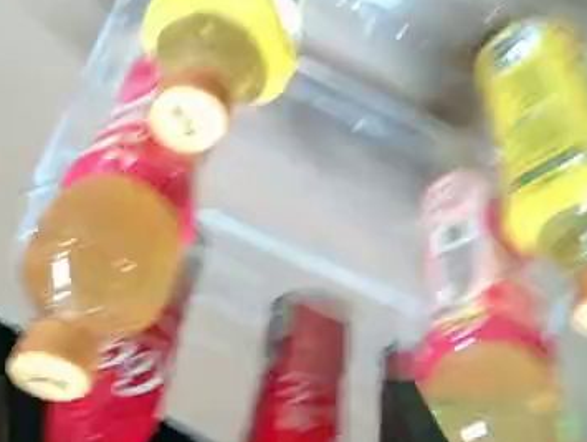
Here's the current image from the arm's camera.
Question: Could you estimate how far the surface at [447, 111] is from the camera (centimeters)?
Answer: around 47.2 centimeters

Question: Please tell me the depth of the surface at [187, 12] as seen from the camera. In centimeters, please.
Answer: around 26.7 centimeters

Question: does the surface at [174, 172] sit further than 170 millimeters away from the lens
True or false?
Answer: true

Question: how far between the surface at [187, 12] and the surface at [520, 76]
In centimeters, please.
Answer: around 21.0 centimeters

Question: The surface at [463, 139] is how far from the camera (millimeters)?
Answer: around 487 millimeters

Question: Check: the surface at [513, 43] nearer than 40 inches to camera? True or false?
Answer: true

